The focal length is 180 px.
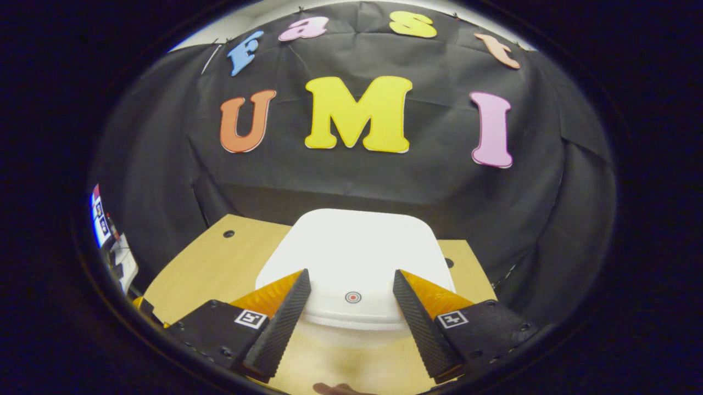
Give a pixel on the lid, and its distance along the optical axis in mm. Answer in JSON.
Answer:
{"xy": [357, 241], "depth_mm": 221}

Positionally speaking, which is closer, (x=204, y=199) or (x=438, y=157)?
(x=438, y=157)

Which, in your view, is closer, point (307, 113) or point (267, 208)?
point (307, 113)

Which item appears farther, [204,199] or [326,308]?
[204,199]

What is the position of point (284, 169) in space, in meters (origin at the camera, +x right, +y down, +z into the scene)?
(-0.256, -0.144, 0.599)

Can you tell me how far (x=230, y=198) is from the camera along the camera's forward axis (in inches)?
27.40

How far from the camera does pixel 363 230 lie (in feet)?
0.792

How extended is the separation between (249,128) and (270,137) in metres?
0.124

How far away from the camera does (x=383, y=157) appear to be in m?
0.532

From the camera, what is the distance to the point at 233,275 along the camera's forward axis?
0.423 metres

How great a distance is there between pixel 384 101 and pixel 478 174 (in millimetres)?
398

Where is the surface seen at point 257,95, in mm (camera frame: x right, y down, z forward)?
(-378, -485, 483)

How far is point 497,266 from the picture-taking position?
0.602 m

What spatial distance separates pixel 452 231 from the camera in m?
0.597

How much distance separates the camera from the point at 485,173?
1.491 ft

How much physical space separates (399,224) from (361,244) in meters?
0.076

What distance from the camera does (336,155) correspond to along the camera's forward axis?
1.832 feet

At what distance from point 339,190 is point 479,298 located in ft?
2.042
